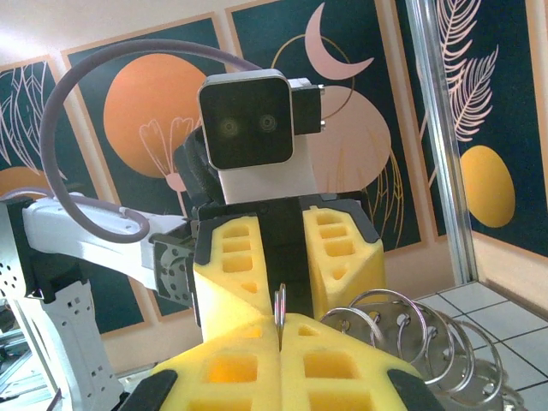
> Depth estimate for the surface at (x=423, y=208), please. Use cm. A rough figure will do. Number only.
82
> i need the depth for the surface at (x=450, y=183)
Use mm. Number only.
786
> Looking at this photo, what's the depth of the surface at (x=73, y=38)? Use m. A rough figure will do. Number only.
0.68
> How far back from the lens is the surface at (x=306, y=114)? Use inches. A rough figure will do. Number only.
6
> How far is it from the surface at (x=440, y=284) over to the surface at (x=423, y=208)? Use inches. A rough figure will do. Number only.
8
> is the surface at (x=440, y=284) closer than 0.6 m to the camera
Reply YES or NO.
NO
